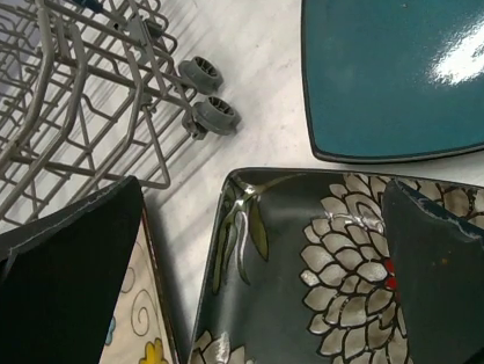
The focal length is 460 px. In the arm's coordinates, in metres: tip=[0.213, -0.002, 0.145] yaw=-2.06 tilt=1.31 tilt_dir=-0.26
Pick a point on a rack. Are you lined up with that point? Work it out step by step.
Rack: at (55, 17)
Going straight down, the gripper lands at: (417, 233)
Offset right in the image ≈ -0.159 m
Offset up in the image ≈ 0.129 m
Image right, in the arm's axes = (cos(yaw), sin(yaw)) = (cos(-2.06), sin(-2.06)) = (-0.470, -0.883)
Image up, in the arm's axes = (-sin(yaw), cos(yaw)) = (0.883, -0.470)
Move = offset right · image right + offset up · image up = -0.159 · (-0.470, -0.883) + 0.129 · (0.883, -0.470) = (0.189, 0.080) m
Goal = tip + move = (0.213, -0.002) + (0.189, 0.080) = (0.402, 0.078) m
Distance to move = √(0.189² + 0.080²) = 0.205 m
Lined up (within 0.02 m)? 0.205 ≥ 0.02, so no
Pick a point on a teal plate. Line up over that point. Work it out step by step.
Teal plate: at (477, 13)
Going straight down, the gripper lands at: (417, 233)
Offset right in the image ≈ 0.048 m
Offset up in the image ≈ 0.113 m
Image right, in the arm's axes = (cos(yaw), sin(yaw)) = (cos(-2.06), sin(-2.06)) = (-0.470, -0.883)
Image up, in the arm's axes = (-sin(yaw), cos(yaw)) = (0.883, -0.470)
Move = offset right · image right + offset up · image up = 0.048 · (-0.470, -0.883) + 0.113 · (0.883, -0.470) = (0.077, -0.095) m
Goal = tip + move = (0.213, -0.002) + (0.077, -0.095) = (0.290, -0.097) m
Distance to move = √(0.077² + (-0.095)²) = 0.122 m
Lined up before the move (within 0.02 m)? 0.122 ≥ 0.02, so no
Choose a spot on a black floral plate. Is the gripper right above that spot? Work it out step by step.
Black floral plate: at (301, 332)
Going straight down, the gripper lands at: (417, 233)
Offset right in the image ≈ -0.080 m
Offset up in the image ≈ -0.050 m
Image right, in the arm's axes = (cos(yaw), sin(yaw)) = (cos(-2.06), sin(-2.06)) = (-0.470, -0.883)
Image up, in the arm's axes = (-sin(yaw), cos(yaw)) = (0.883, -0.470)
Move = offset right · image right + offset up · image up = -0.080 · (-0.470, -0.883) + (-0.050) · (0.883, -0.470) = (-0.007, 0.094) m
Goal = tip + move = (0.213, -0.002) + (-0.007, 0.094) = (0.206, 0.092) m
Distance to move = √((-0.007)² + 0.094²) = 0.094 m
Lined up (within 0.02 m)? 0.094 ≥ 0.02, so no
